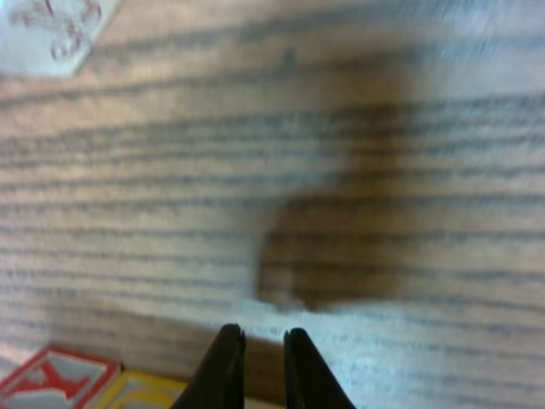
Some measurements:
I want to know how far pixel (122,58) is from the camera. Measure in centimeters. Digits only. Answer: 9.9
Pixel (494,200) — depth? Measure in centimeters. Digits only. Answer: 8.8
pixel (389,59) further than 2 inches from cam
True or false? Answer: True.
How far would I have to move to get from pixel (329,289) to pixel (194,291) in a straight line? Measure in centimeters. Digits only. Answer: 4.0
